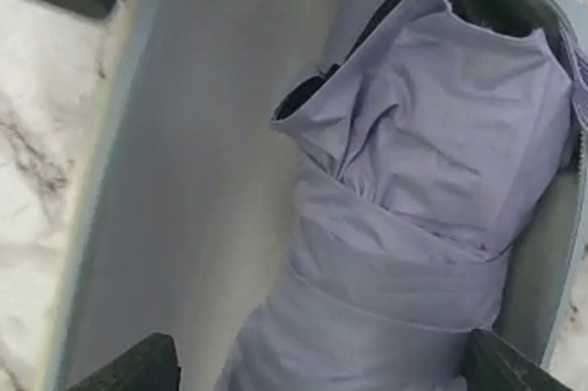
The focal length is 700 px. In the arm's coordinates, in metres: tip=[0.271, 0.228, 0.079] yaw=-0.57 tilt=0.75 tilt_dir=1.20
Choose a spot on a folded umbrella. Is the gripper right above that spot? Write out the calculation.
Folded umbrella: pixel (397, 360)
Where the gripper would land: (319, 348)
Error right in the picture ~ 0.016 m
Error up in the picture ~ -0.001 m
Picture right, in the arm's axes = (cos(yaw), sin(yaw)) = (cos(-0.57), sin(-0.57)) = (0.842, -0.540)
Picture up, in the arm's axes = (-sin(yaw), cos(yaw)) = (0.540, 0.842)
Move = error right * picture right + error up * picture up = 0.016 * (0.842, -0.540) + (-0.001) * (0.540, 0.842) = (0.013, -0.009) m
Target = tip + move = (0.271, 0.228) + (0.013, -0.009) = (0.284, 0.219) m
Distance to move = sqrt(0.013**2 + (-0.009)**2) = 0.016 m
Lined up (within 0.02 m)? 0.016 < 0.02, so yes
